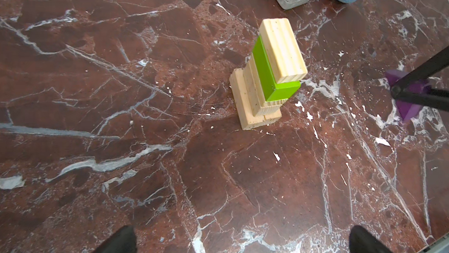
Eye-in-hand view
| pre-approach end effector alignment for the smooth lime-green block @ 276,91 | Right by 3.4 cm, up by 1.6 cm |
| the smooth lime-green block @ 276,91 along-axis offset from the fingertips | 13.8 cm |
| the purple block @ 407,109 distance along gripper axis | 15.3 cm |
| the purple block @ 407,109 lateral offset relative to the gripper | Right by 18.6 cm |
